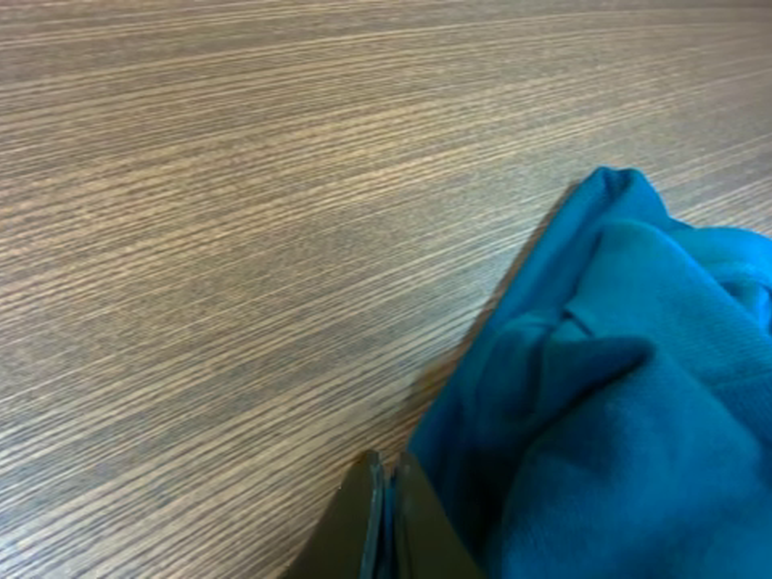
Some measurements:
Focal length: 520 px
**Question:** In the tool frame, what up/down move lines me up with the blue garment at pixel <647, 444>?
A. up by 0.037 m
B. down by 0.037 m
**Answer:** B.

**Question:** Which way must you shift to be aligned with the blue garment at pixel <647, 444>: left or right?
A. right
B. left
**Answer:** A.

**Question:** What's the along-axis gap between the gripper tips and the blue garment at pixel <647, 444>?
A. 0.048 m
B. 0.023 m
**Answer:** A.

